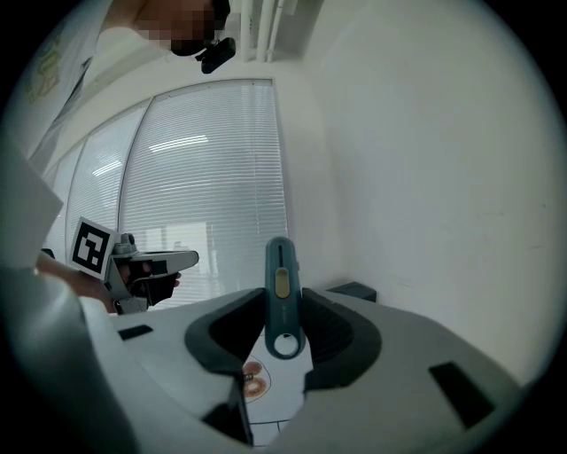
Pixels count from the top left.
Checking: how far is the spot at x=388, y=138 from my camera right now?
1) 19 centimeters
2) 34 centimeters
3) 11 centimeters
2

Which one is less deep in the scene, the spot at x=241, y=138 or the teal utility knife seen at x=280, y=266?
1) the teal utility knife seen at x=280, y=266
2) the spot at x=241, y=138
1

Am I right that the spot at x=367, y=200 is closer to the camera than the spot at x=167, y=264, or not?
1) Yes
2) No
2

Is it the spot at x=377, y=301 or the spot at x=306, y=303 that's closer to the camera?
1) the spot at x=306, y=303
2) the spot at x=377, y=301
1

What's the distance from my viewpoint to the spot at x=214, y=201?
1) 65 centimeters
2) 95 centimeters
1

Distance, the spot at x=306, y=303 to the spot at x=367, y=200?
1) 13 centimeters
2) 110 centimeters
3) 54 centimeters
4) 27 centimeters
3

